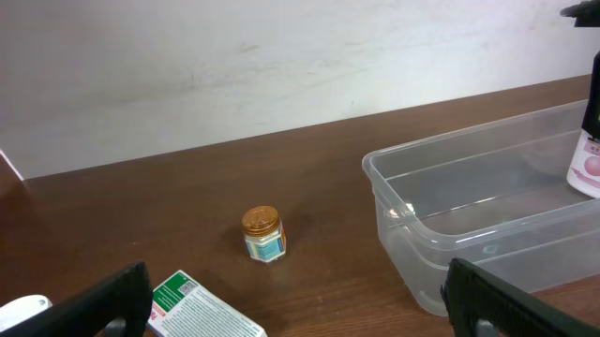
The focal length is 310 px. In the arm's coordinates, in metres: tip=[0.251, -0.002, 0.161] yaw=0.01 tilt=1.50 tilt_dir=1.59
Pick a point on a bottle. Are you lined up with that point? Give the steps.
Bottle: pixel (584, 168)
Spot straight below the gripper: below the image
Gap right in the image ~ 0.286 m
Gap up in the image ~ 0.214 m
Image right, in the arm's axes = (cos(yaw), sin(yaw)) = (cos(0.01), sin(0.01)) = (1.000, 0.010)
Image up, in the arm's axes = (-sin(yaw), cos(yaw)) = (-0.010, 1.000)
Move = gap right * image right + gap up * image up = 0.286 * (1.000, 0.010) + 0.214 * (-0.010, 1.000) = (0.284, 0.217) m
Target = tip + move = (0.251, -0.002) + (0.284, 0.217) = (0.535, 0.215) m
Distance to move = sqrt(0.284**2 + 0.217**2) = 0.357 m
Lined up (within 0.02 m)? 0.357 >= 0.02, so no
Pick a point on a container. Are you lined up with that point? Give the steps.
Container: pixel (261, 221)
Spot straight below the gripper: below the image
Gap right in the image ~ -0.060 m
Gap up in the image ~ 0.179 m
Image right, in the arm's axes = (cos(yaw), sin(yaw)) = (cos(0.01), sin(0.01)) = (1.000, 0.010)
Image up, in the arm's axes = (-sin(yaw), cos(yaw)) = (-0.010, 1.000)
Move = gap right * image right + gap up * image up = -0.060 * (1.000, 0.010) + 0.179 * (-0.010, 1.000) = (-0.062, 0.178) m
Target = tip + move = (0.251, -0.002) + (-0.062, 0.178) = (0.189, 0.176) m
Distance to move = sqrt((-0.062)**2 + 0.178**2) = 0.188 m
Lined up (within 0.02 m)? 0.188 >= 0.02, so no
